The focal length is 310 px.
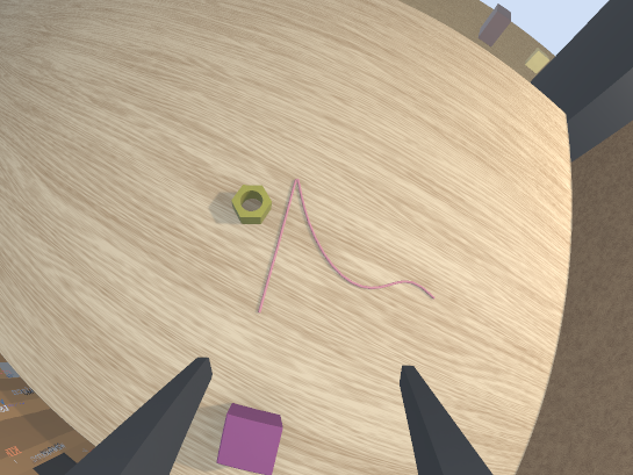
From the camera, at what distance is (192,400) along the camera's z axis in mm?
78

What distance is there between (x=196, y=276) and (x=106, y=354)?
0.141 metres

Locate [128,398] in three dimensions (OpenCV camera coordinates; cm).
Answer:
(-20.5, 16.8, 25.3)

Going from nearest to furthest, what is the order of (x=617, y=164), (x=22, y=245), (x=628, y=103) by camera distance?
(x=22, y=245) < (x=617, y=164) < (x=628, y=103)

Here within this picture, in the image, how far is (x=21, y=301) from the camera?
0.255 metres

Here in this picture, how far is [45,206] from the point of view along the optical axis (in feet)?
0.980

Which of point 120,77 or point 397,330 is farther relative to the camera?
point 120,77

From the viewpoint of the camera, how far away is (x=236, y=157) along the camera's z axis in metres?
0.363

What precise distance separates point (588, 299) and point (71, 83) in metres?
1.078

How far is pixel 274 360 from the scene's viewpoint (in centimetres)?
29.6

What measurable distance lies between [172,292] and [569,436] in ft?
2.207

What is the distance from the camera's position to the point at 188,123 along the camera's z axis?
1.209ft

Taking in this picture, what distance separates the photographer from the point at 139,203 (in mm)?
324

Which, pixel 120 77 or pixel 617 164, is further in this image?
pixel 617 164

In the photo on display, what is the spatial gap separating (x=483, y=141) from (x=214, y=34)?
0.503 metres

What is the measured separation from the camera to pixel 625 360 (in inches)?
11.75

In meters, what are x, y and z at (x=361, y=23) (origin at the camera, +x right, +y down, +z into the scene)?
(0.084, -0.431, 0.508)
